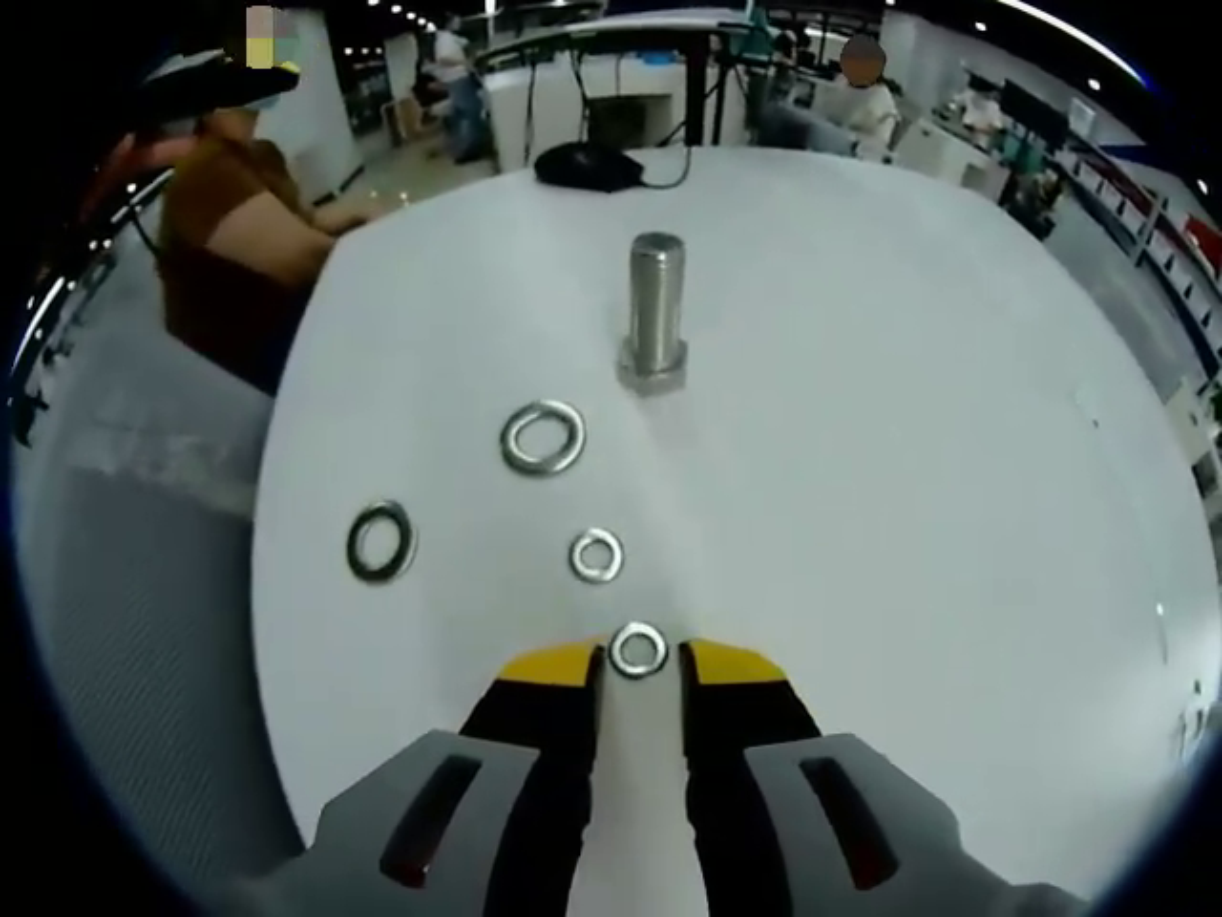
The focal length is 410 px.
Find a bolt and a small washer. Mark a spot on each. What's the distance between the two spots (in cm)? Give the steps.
Bolt: pixel (653, 308), depth: about 14.0 cm
Small washer: pixel (596, 554), depth: about 13.9 cm
Offset in the image plane: about 9.1 cm
Depth offset = 14.0 - 13.9 = 0.1 cm
Distance = sqrt(offset in the image plane^2 + depth offset^2) = sqrt(9.1^2 + 0.1^2) = 9.1 cm
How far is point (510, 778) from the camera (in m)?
0.049
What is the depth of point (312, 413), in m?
0.181
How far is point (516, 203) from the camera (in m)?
0.289
